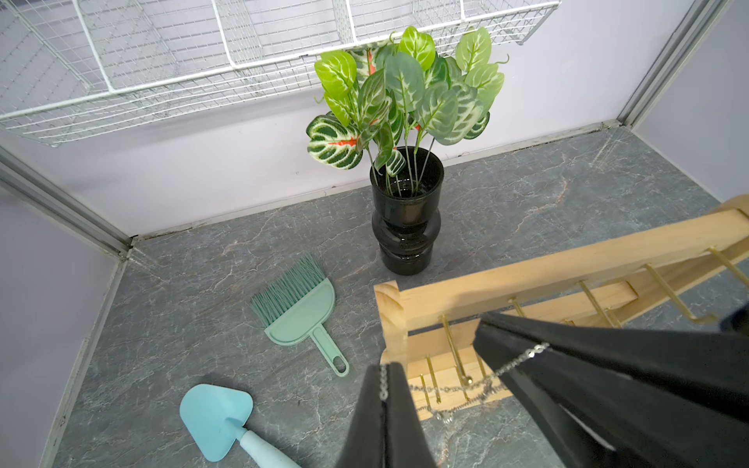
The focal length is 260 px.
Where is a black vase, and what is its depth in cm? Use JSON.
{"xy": [407, 221], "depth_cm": 33.7}
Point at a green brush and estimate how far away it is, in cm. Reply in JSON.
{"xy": [292, 306], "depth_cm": 42.6}
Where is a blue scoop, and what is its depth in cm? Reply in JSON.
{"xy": [214, 408], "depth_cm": 35.1}
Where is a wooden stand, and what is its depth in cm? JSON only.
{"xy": [648, 257], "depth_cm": 14.5}
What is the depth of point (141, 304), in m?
0.463
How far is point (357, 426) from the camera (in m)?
0.067
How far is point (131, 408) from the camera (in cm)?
37.2
